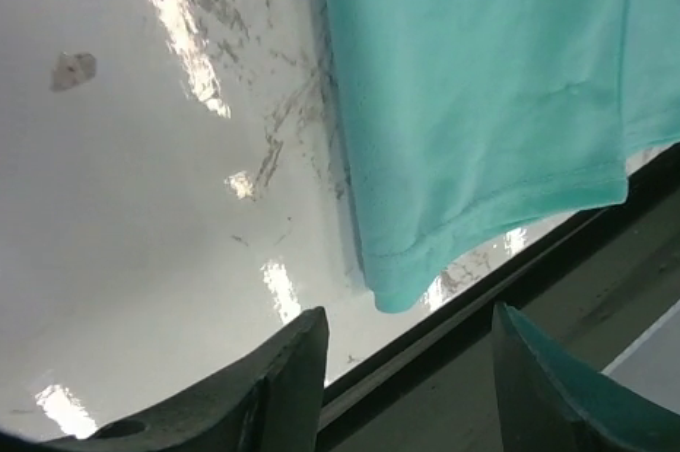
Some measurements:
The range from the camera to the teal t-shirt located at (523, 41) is 205 mm.
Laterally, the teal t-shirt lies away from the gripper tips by 42 mm right.
